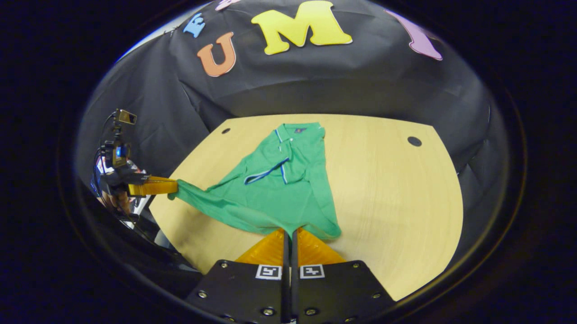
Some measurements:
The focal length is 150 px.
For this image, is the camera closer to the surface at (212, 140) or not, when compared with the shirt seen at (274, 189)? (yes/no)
No

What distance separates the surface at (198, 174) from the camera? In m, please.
Estimated at 0.497 meters.

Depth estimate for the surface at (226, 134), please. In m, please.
Maybe 0.678 meters.

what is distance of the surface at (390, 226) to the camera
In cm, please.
Somewhere near 21.4 centimeters.

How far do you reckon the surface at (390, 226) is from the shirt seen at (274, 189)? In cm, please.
I get 29.2 centimeters.

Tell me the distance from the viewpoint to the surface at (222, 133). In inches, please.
About 27.8 inches from the camera.

